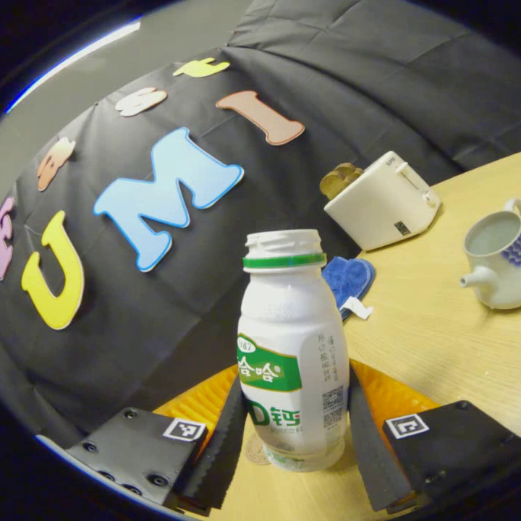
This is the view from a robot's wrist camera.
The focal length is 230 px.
[request] Now determine: the blue cloth or the white toaster, which is farther from the camera?
[reply] the blue cloth
[request] I need the length of the lid. Round it.
[reply] 3cm
